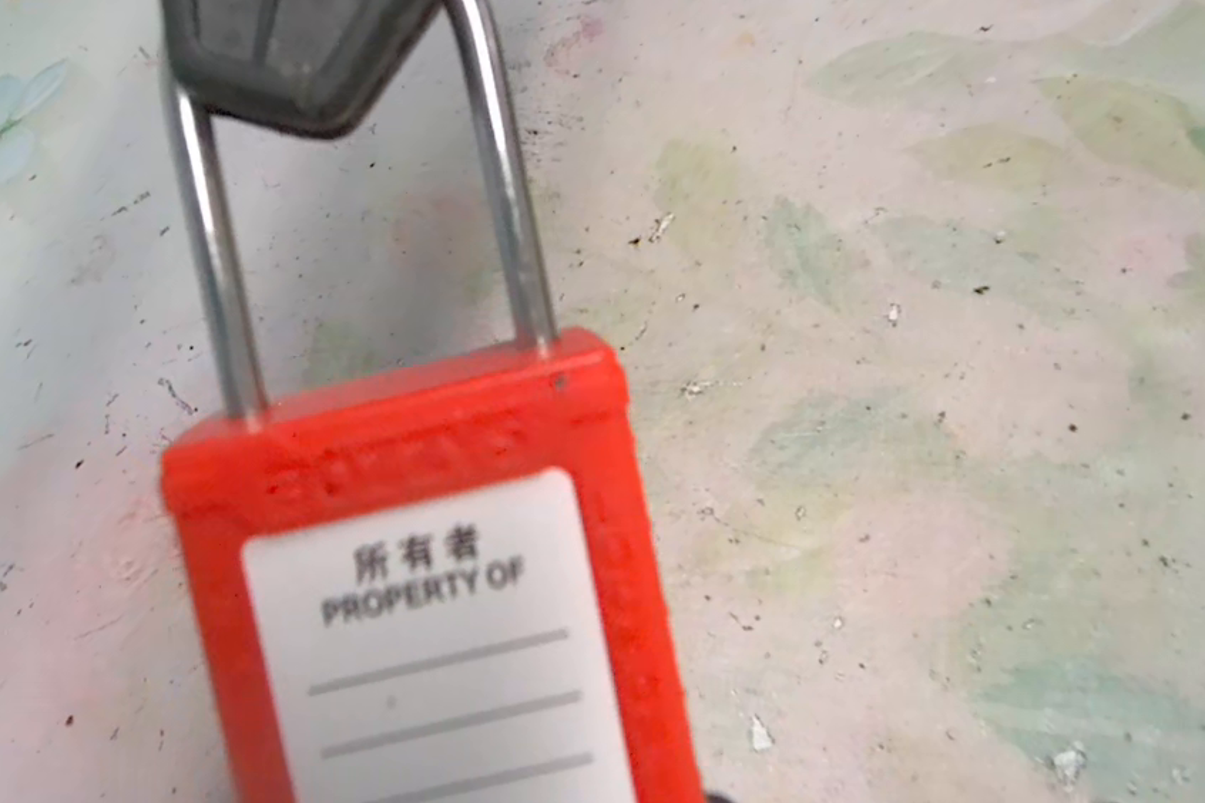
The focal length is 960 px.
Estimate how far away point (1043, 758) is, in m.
0.204
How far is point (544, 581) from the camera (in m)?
0.077
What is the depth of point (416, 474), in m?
0.078
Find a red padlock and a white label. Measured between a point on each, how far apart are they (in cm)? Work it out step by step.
Red padlock: at (416, 518), depth ≈ 7.7 cm
White label: at (435, 644), depth ≈ 7.7 cm
Offset in the image plane ≈ 0.9 cm
Depth offset = 7.7 - 7.7 = 0.0 cm
Distance = √(offset in the image plane² + depth offset²) = √(0.9² + 0.0²) = 0.9 cm
